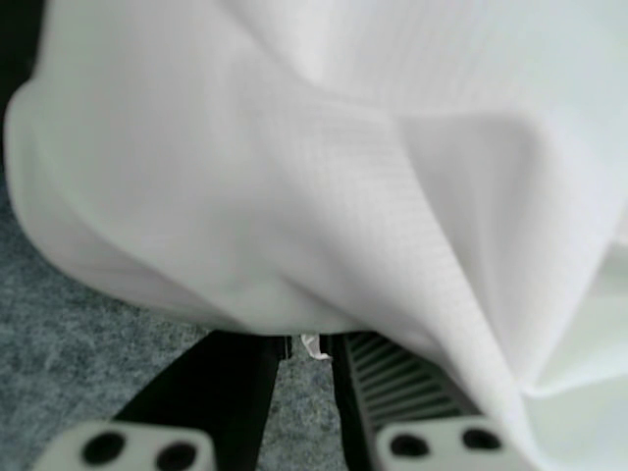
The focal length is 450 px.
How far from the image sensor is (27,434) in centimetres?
12.2

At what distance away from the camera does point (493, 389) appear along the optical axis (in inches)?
4.70

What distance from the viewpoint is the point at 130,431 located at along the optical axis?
0.097m

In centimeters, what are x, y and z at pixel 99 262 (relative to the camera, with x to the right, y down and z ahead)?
(-5.9, 0.9, 12.7)

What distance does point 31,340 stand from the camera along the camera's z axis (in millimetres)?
114

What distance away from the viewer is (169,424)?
0.346ft

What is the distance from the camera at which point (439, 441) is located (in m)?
0.098

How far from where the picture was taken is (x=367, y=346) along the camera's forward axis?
0.135 metres

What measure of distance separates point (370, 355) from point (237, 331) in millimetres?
42

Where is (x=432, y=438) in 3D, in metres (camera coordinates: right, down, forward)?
(0.028, 0.045, 0.099)

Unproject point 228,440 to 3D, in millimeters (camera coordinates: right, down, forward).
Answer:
(-18, 48, 102)

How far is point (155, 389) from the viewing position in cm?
11.7

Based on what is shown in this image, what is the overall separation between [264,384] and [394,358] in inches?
1.53

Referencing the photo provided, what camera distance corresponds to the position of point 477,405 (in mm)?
112
